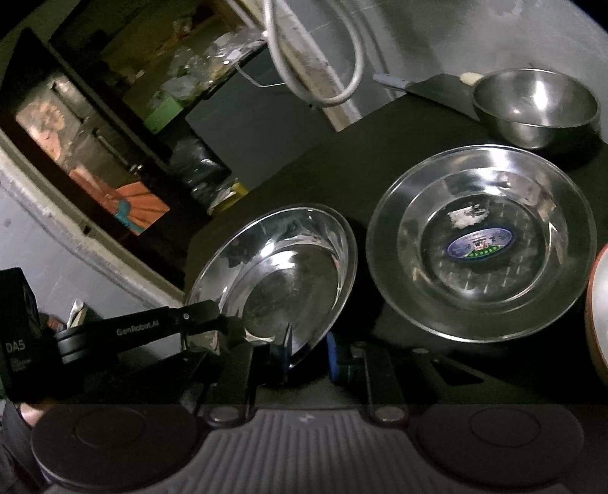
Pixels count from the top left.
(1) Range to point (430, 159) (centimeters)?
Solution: 18.8
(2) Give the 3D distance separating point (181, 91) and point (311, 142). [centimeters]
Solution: 100.4
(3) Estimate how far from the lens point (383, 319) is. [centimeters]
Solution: 17.4
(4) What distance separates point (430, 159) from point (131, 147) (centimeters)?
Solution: 143.1
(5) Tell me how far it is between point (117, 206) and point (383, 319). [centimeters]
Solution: 168.2
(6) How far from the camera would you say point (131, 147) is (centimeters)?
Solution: 111.9
